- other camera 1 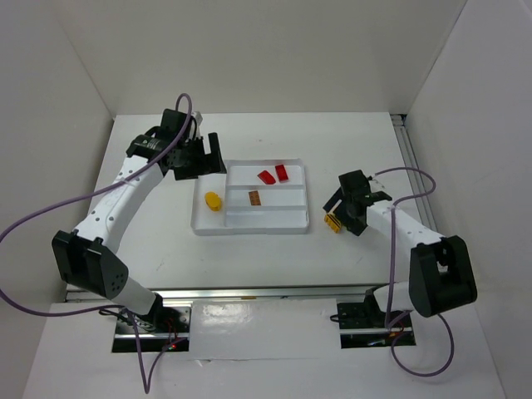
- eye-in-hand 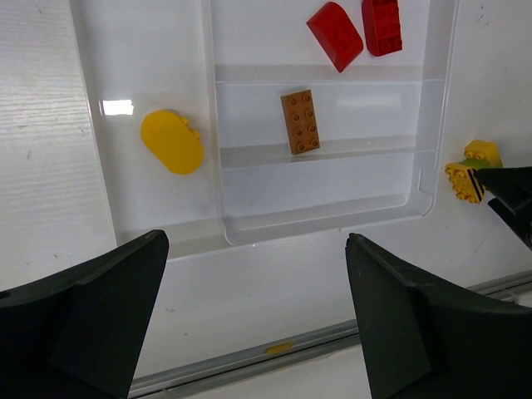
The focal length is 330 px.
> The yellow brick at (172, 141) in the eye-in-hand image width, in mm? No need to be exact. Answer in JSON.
{"estimate_mm": 41}
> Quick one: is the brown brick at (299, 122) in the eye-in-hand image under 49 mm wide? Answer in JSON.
{"estimate": true}
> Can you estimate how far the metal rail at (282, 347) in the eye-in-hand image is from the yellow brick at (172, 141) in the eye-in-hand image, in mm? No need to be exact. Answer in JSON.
{"estimate_mm": 316}
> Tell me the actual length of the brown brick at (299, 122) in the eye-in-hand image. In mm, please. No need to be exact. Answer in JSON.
{"estimate_mm": 62}
